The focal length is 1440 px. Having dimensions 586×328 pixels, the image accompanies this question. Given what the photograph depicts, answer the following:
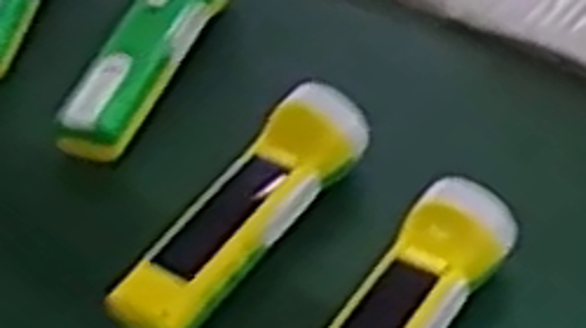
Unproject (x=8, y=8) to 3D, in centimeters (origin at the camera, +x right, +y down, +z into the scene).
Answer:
(-17.5, -9.6, 89.3)

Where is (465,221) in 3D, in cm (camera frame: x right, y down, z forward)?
(8.9, 3.0, 74.0)

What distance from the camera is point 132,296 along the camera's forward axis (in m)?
0.727

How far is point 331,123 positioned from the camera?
2.663ft

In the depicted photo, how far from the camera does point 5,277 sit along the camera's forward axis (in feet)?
3.148

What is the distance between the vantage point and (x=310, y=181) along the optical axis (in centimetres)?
77.8

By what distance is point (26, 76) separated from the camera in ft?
2.992

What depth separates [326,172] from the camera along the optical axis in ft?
2.585

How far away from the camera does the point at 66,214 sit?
0.931 meters

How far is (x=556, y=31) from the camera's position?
911mm

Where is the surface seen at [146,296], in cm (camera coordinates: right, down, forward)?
(-7.2, 6.5, 72.2)

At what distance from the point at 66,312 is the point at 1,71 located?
17.0 centimetres

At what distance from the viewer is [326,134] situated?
2.680ft

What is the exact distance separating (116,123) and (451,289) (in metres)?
0.238
